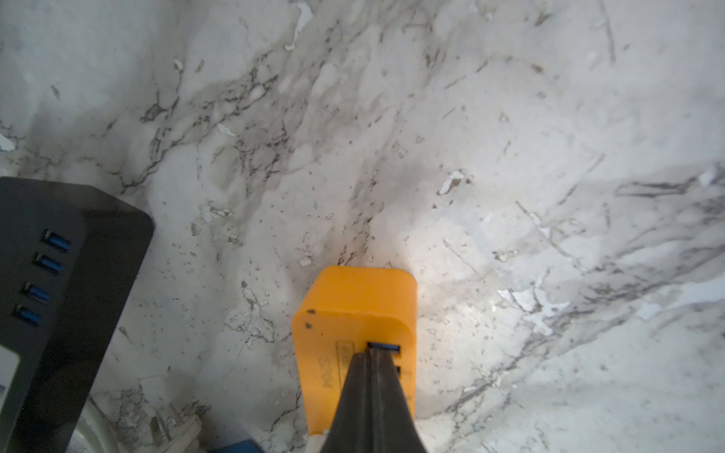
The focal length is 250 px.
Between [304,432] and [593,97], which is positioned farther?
[304,432]

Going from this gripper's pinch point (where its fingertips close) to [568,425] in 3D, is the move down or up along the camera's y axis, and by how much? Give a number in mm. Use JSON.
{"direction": "down", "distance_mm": 45}

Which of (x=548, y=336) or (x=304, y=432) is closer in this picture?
(x=548, y=336)

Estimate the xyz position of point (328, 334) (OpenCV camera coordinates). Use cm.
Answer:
(-1.4, 3.9, 9.8)

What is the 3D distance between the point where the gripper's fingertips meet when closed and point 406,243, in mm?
50

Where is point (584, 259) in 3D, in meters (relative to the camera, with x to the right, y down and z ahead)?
(0.088, 0.013, 0.101)

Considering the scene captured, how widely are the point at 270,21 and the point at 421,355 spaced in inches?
6.01

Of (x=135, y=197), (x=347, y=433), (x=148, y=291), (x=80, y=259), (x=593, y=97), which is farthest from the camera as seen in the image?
(x=148, y=291)

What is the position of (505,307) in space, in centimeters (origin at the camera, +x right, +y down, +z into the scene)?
(6.3, 3.5, 11.4)

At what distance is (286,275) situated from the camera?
130 millimetres

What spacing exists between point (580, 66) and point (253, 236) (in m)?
0.143

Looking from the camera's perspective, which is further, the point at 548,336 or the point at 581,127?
the point at 548,336

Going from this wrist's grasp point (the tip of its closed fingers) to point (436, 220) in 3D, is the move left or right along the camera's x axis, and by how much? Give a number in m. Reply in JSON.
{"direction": "right", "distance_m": 0.030}

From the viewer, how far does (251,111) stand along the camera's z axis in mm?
106

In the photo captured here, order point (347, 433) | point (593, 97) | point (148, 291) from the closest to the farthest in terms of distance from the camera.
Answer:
point (347, 433)
point (593, 97)
point (148, 291)

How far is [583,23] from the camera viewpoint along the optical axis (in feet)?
0.257

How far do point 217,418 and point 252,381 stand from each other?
0.177ft

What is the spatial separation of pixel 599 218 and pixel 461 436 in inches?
5.08

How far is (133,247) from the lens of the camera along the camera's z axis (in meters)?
0.127

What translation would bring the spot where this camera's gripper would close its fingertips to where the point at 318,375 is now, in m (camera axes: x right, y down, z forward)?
(-0.019, 0.008, 0.010)

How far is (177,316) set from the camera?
15.5 cm

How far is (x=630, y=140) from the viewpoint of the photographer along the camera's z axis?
0.086 m

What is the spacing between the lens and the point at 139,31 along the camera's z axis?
0.340 feet

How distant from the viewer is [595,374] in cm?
11.7

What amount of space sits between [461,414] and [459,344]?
0.148ft

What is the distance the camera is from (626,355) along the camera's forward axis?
0.111m

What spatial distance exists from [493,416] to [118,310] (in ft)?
0.676
